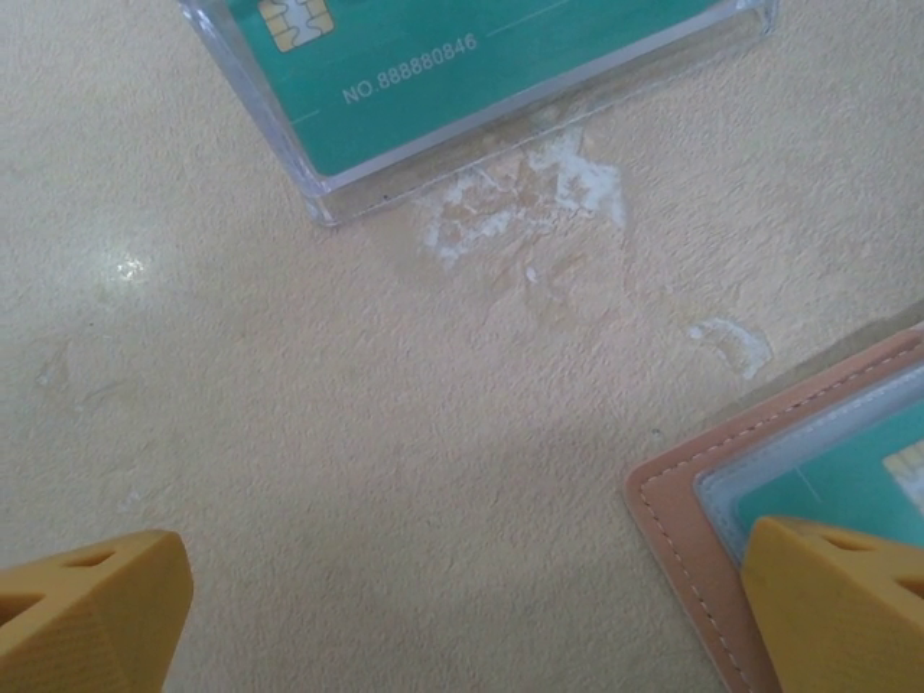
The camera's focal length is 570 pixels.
left or right to line up w/ the teal card @ (367, 75)?
left
In camera terms, does the TCP go up or down to point at the teal card @ (367, 75)?
up
What's the depth to the teal card @ (367, 75) in centimetres?
10.4
